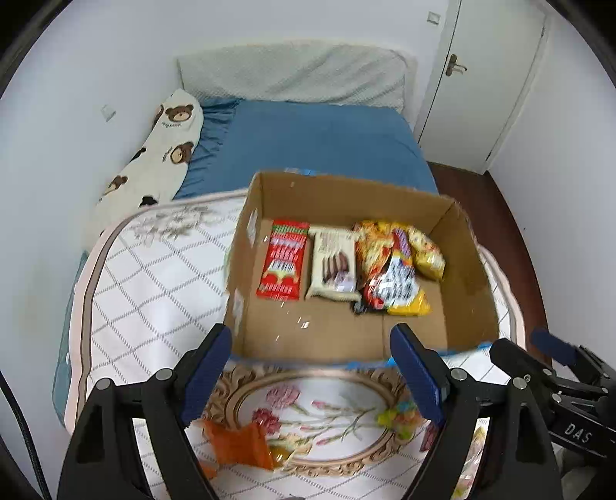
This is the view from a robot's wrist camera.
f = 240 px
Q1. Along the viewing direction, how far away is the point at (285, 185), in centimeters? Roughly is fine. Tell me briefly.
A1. The depth of the point at (285, 185) is 31 centimeters.

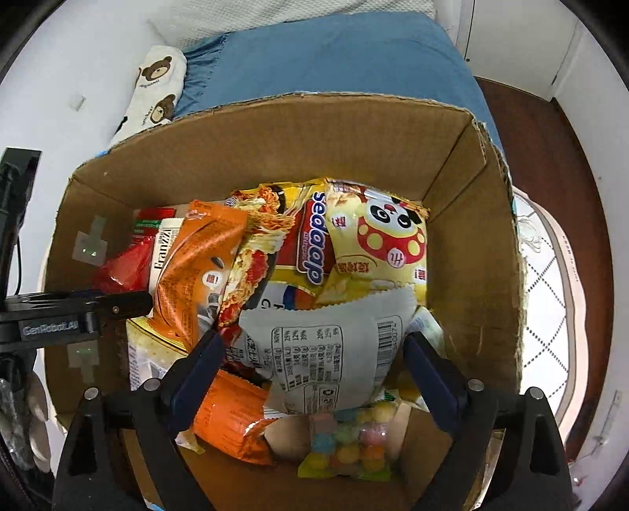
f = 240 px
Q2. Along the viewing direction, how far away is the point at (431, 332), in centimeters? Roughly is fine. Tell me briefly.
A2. The depth of the point at (431, 332) is 13 centimeters.

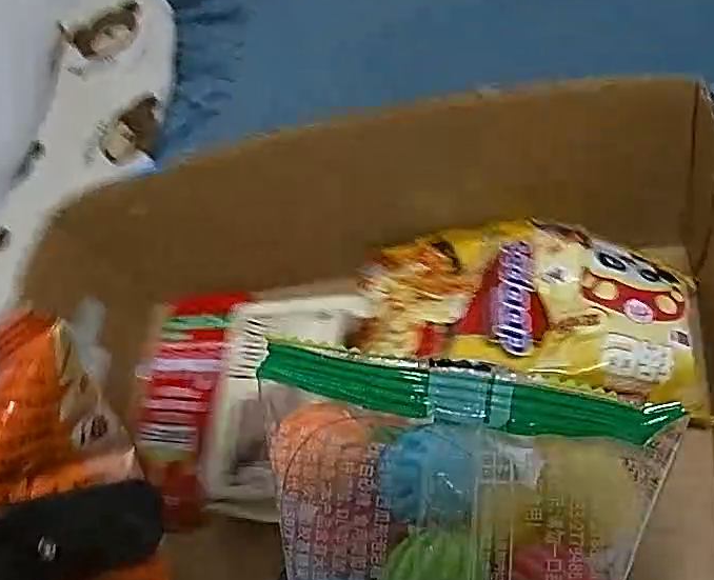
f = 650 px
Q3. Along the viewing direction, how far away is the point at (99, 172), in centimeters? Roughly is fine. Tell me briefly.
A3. The depth of the point at (99, 172) is 106 centimeters.

